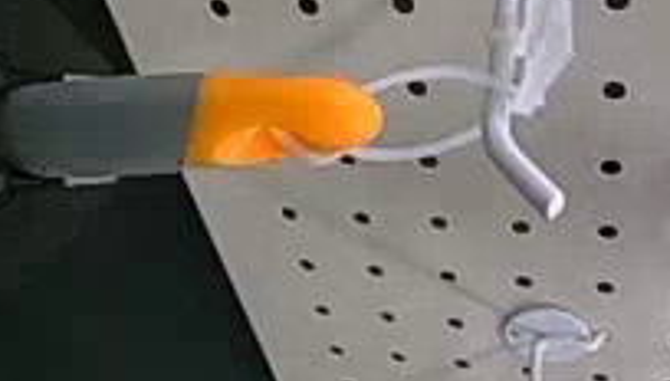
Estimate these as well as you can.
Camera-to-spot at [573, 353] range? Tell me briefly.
That's 27.6 cm.
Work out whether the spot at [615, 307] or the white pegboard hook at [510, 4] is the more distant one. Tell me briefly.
I'd go with the spot at [615, 307].
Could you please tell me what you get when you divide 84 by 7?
Twelve
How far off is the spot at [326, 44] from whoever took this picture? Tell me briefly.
It's 21.3 cm away.
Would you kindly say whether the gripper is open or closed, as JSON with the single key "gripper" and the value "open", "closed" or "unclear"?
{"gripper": "unclear"}
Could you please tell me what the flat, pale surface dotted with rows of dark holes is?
It is a pegboard.
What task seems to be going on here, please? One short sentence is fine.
An item with a loop of cord seems to be being hung on, or taken off, a hook.
